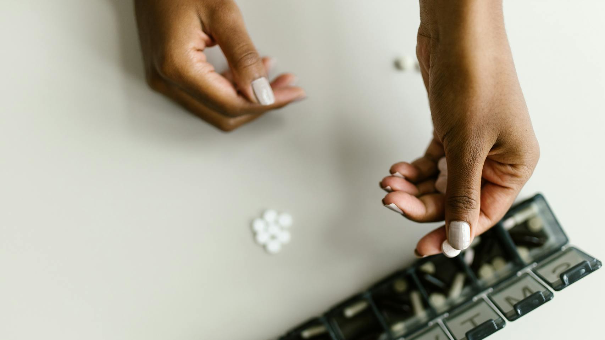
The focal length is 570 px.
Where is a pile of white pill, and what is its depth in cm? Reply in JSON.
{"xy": [272, 230], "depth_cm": 34.2}
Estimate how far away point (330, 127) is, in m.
0.353
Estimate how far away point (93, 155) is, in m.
0.349
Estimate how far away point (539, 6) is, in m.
0.369
